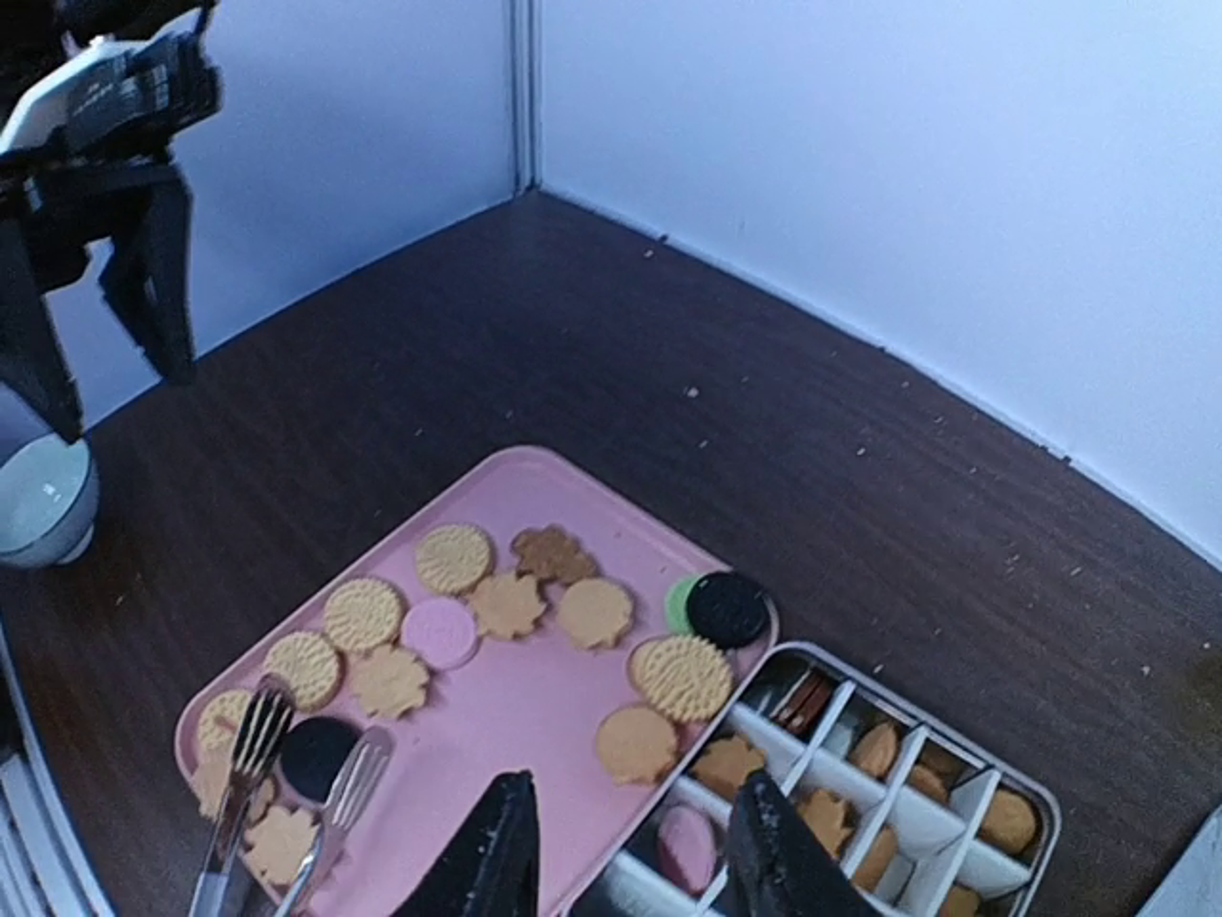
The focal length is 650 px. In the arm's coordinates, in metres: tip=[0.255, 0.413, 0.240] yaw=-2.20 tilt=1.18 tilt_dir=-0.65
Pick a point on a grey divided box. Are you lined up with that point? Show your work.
Grey divided box: at (944, 851)
Going straight down, the gripper lands at: (615, 897)
Gap right in the picture ~ 0.156 m
Gap up in the picture ~ 0.006 m
Picture right, in the arm's axes = (cos(yaw), sin(yaw)) = (cos(-2.20), sin(-2.20)) = (-0.589, -0.808)
Picture up, in the arm's axes = (-sin(yaw), cos(yaw)) = (0.808, -0.589)
Move = gap right * picture right + gap up * picture up = 0.156 * (-0.589, -0.808) + 0.006 * (0.808, -0.589) = (-0.087, -0.130) m
Target = tip + move = (0.255, 0.413) + (-0.087, -0.130) = (0.168, 0.283) m
Distance to move = sqrt((-0.087)**2 + (-0.130)**2) = 0.156 m
Lined up (within 0.02 m)? 0.156 >= 0.02, so no
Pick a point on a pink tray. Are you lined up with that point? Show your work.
Pink tray: at (527, 702)
Going straight down, the gripper lands at: (615, 897)
Gap right in the picture ~ -0.045 m
Gap up in the picture ~ 0.106 m
Picture right, in the arm's axes = (cos(yaw), sin(yaw)) = (cos(-2.20), sin(-2.20)) = (-0.589, -0.808)
Picture up, in the arm's axes = (-sin(yaw), cos(yaw)) = (0.808, -0.589)
Move = gap right * picture right + gap up * picture up = -0.045 * (-0.589, -0.808) + 0.106 * (0.808, -0.589) = (0.112, -0.026) m
Target = tip + move = (0.255, 0.413) + (0.112, -0.026) = (0.367, 0.387) m
Distance to move = sqrt(0.112**2 + (-0.026)**2) = 0.115 m
Lined up (within 0.02 m)? 0.115 >= 0.02, so no
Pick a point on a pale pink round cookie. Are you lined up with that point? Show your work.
Pale pink round cookie: at (440, 625)
Going straight down, the gripper lands at: (615, 897)
Gap right in the picture ~ -0.098 m
Gap up in the picture ~ 0.146 m
Picture right, in the arm's axes = (cos(yaw), sin(yaw)) = (cos(-2.20), sin(-2.20)) = (-0.589, -0.808)
Picture up, in the arm's axes = (-sin(yaw), cos(yaw)) = (0.808, -0.589)
Move = gap right * picture right + gap up * picture up = -0.098 * (-0.589, -0.808) + 0.146 * (0.808, -0.589) = (0.176, -0.007) m
Target = tip + move = (0.255, 0.413) + (0.176, -0.007) = (0.431, 0.406) m
Distance to move = sqrt(0.176**2 + (-0.007)**2) = 0.176 m
Lined up (within 0.02 m)? 0.176 >= 0.02, so no
